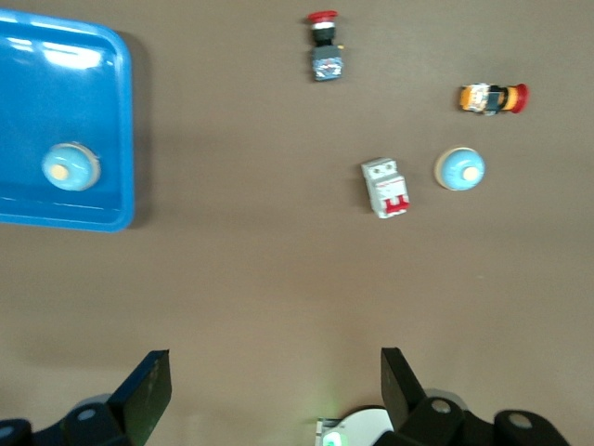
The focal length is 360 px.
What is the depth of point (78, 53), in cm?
45.0
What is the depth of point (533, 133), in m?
0.518
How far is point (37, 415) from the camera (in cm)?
65.0
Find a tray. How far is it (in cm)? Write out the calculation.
Pixel: (124, 139)
Opposite edges: (67, 19), (67, 228)
Apparent span = 228 − 19 = 209 px
True span ≈ 26.6 cm
Depth = focal length × true span ÷ apparent span = 360 × 26.6 ÷ 209 = 45.8 cm
